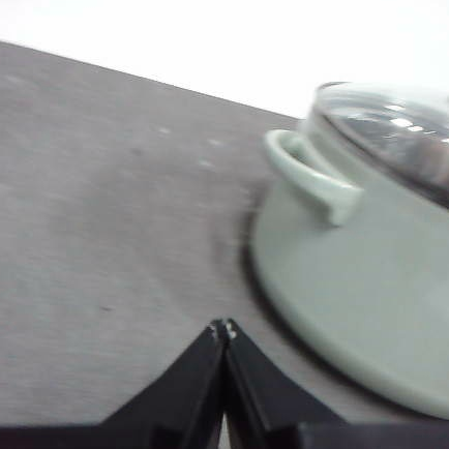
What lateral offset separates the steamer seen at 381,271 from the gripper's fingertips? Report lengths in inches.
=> right 3
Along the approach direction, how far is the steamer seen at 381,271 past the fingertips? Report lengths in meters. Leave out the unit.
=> 0.12
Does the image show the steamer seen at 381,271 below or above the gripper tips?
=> above
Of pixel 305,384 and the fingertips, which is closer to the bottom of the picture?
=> pixel 305,384
